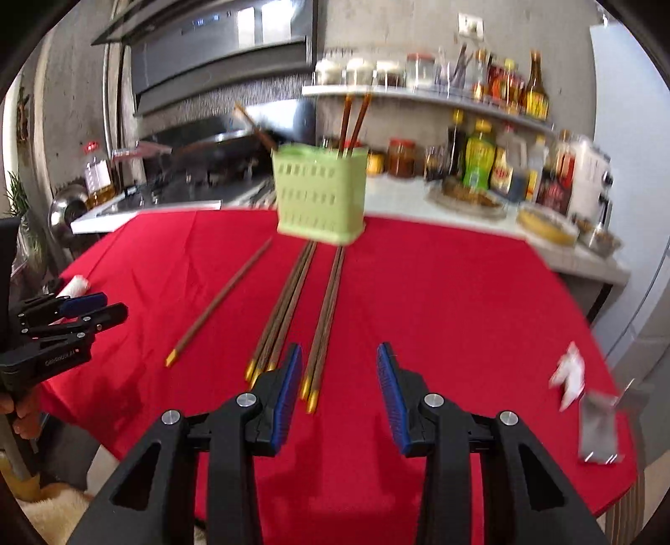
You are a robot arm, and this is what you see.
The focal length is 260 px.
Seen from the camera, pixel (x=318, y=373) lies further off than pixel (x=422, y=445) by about 15 cm.
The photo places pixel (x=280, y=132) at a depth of 80 cm.
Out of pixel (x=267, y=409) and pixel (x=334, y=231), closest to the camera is pixel (x=267, y=409).
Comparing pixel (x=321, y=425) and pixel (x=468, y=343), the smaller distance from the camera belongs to pixel (x=321, y=425).
